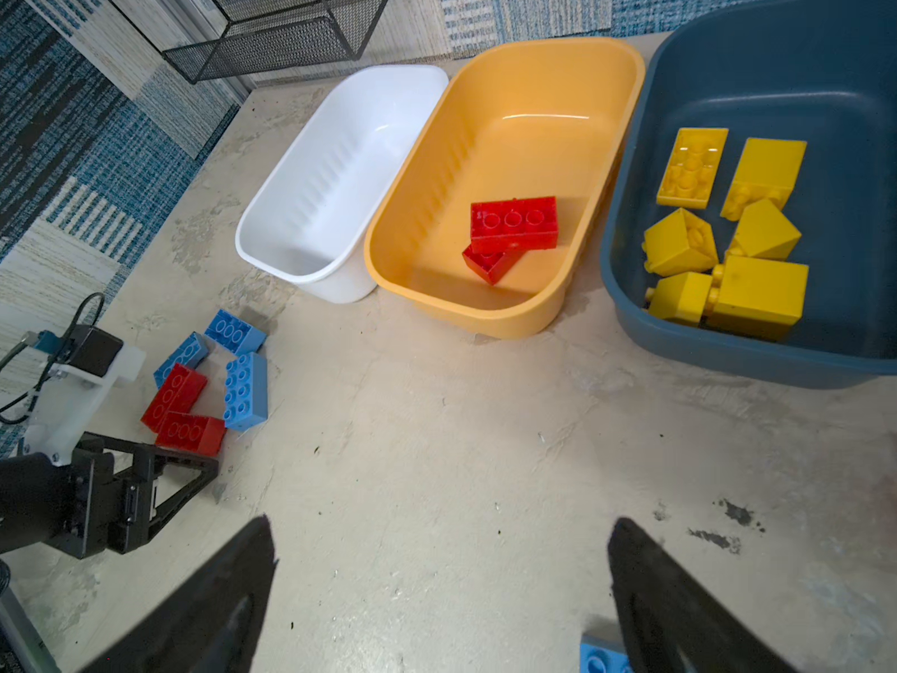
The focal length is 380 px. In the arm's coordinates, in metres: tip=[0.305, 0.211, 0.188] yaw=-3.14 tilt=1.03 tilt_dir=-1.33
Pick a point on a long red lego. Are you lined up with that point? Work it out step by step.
Long red lego: at (187, 433)
Where the gripper would land if lowered vertically: (538, 556)
Offset right in the picture ≈ -0.311 m
Offset up in the picture ≈ 0.097 m
Picture right, in the arm's axes = (cos(yaw), sin(yaw)) = (cos(-3.14), sin(-3.14)) = (-1.000, -0.002)
Picture up, in the arm's axes = (-sin(yaw), cos(yaw)) = (0.002, -1.000)
Move = offset right · picture right + offset up · picture up = -0.311 · (-1.000, -0.002) + 0.097 · (0.002, -1.000) = (0.311, -0.096) m
Goal = tip + move = (0.305, 0.211) + (0.311, -0.096) = (0.616, 0.115) m
Length of the move = √(0.311² + (-0.096)²) = 0.325 m
Lined up (within 0.02 m)? 0.325 ≥ 0.02, so no
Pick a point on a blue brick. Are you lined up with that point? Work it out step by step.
Blue brick: at (247, 370)
Where the gripper would land if lowered vertically: (538, 556)
Offset right in the picture ≈ -0.253 m
Offset up in the picture ≈ 0.148 m
Picture right, in the arm's axes = (cos(yaw), sin(yaw)) = (cos(-3.14), sin(-3.14)) = (-1.000, -0.002)
Picture up, in the arm's axes = (-sin(yaw), cos(yaw)) = (0.002, -1.000)
Move = offset right · picture right + offset up · picture up = -0.253 · (-1.000, -0.002) + 0.148 · (0.002, -1.000) = (0.253, -0.147) m
Goal = tip + move = (0.305, 0.211) + (0.253, -0.147) = (0.558, 0.064) m
Length of the move = √(0.253² + (-0.147)²) = 0.293 m
Lined up (within 0.02 m)? 0.293 ≥ 0.02, so no
